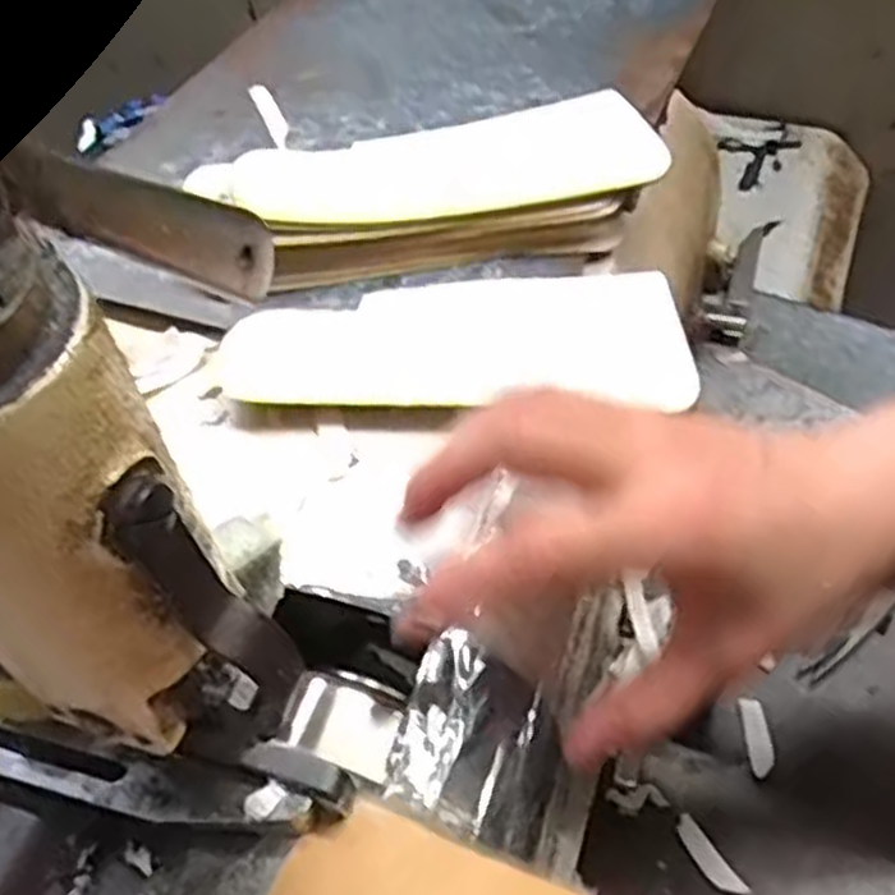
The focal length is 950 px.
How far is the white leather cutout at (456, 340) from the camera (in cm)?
36.3
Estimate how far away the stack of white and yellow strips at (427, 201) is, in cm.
40.4
